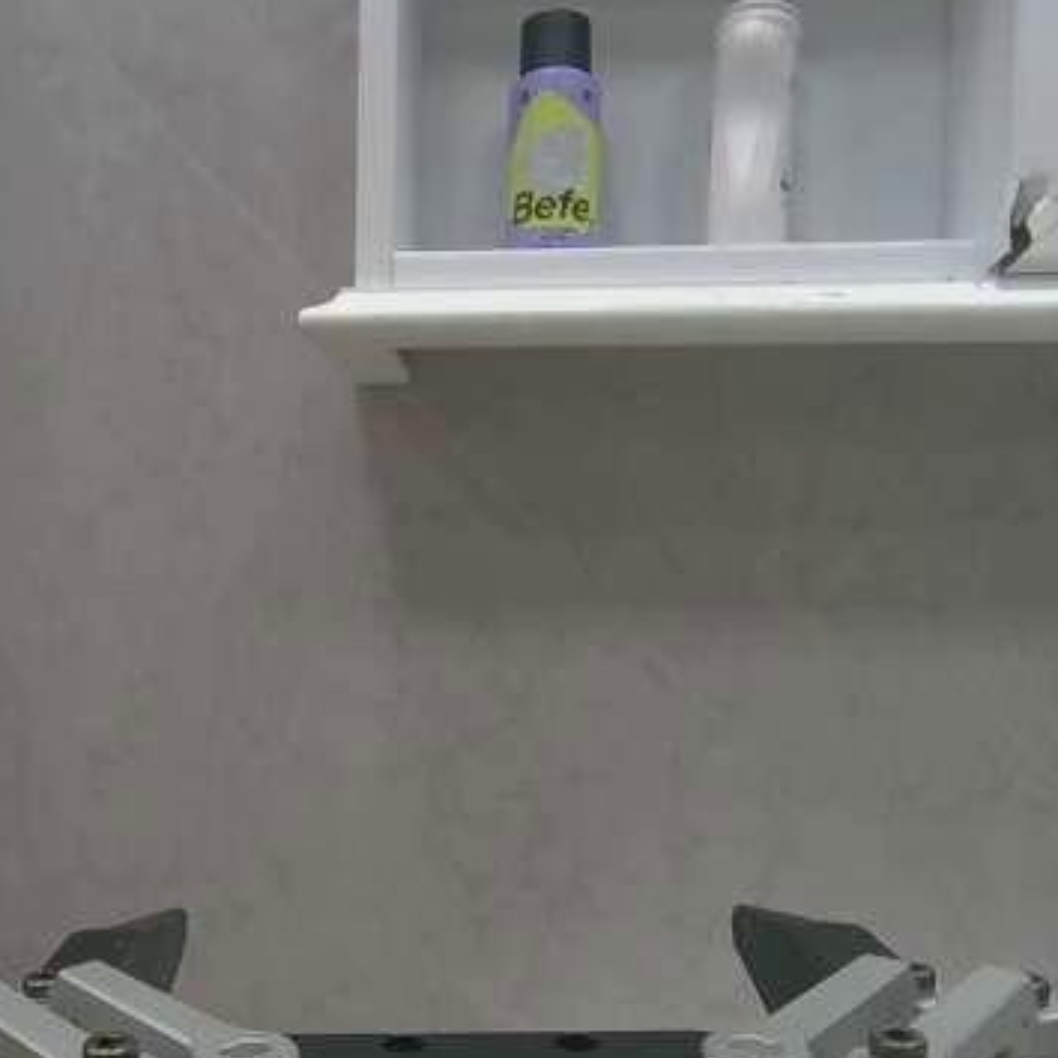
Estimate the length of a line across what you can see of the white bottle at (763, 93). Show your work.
True size ≈ 3.5 cm
Edges: (714, 90), (792, 95)
Apparent size = √((792 - 714)² + (95 - 90)²) = 78 px
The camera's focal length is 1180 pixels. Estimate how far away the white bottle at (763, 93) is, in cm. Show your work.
Depth = focal length · true size / apparent size = 1180 · 3.5 / 78 = 52.9 cm
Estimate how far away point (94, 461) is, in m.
0.658
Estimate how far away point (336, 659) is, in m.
0.645
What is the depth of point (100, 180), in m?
0.649
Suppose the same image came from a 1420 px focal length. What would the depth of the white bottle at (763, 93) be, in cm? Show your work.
Depth = focal length · true size / apparent size = 1420 · 3.5 / 78 = 63.7 cm
